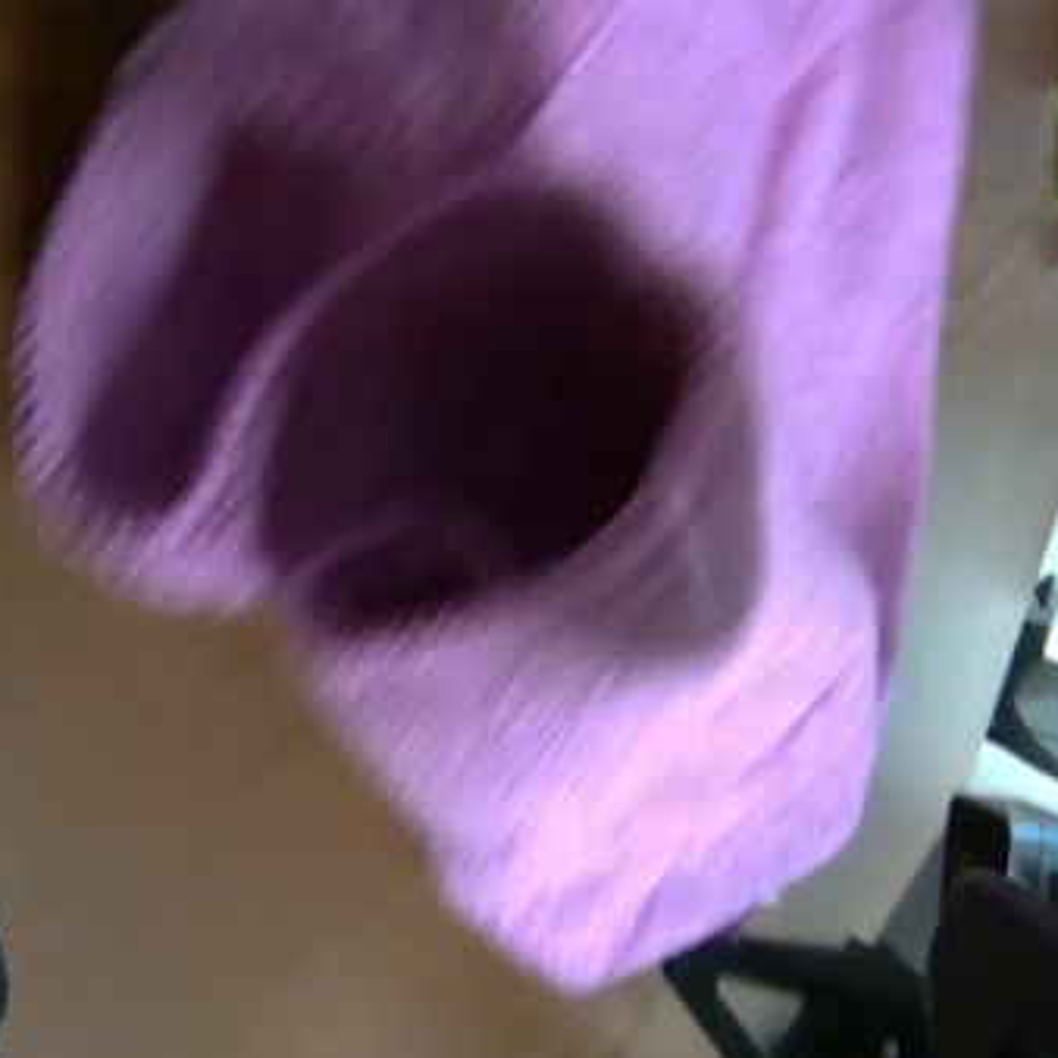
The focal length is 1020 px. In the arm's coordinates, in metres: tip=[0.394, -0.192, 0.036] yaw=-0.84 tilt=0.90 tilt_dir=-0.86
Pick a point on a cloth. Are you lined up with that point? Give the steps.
Cloth: at (380, 201)
Going straight down, the gripper lands at: (135, 737)
Offset right in the picture ≈ 0.030 m
Offset up in the picture ≈ 0.059 m
Picture right, in the arm's axes = (cos(yaw), sin(yaw)) = (cos(-0.84), sin(-0.84)) = (0.667, -0.745)
Picture up, in the arm's axes = (-sin(yaw), cos(yaw)) = (0.745, 0.667)
Move = offset right * picture right + offset up * picture up = 0.030 * (0.667, -0.745) + 0.059 * (0.745, 0.667) = (0.064, 0.017) m
Goal = tip + move = (0.394, -0.192) + (0.064, 0.017) = (0.458, -0.175) m
Distance to move = sqrt(0.064^2 + 0.017^2) = 0.066 m
Lined up (within 0.02 m)? 0.066 >= 0.02, so no
